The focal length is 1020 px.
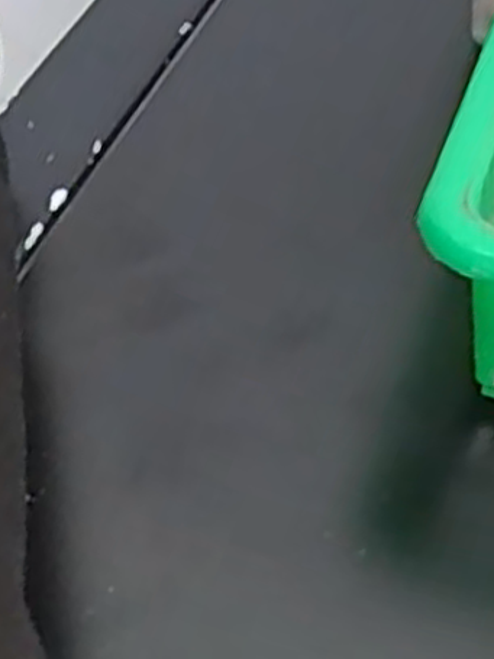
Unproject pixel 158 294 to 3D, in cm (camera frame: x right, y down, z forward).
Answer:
(-2.1, -0.8, 24.0)

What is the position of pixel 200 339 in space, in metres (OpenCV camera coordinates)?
(-0.011, 0.003, 0.230)

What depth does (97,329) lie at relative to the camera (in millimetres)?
230

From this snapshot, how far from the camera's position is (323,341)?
0.229 m

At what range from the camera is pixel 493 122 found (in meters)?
0.194

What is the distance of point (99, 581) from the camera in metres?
0.191

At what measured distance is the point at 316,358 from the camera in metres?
0.226

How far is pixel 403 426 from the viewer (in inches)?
8.75

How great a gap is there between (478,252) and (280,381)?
6.4cm

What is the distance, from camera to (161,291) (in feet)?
0.789

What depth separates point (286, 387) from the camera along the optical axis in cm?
22.0

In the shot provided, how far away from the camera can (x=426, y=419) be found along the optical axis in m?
0.223

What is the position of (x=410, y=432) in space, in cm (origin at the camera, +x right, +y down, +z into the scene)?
(3.6, 2.3, 22.3)
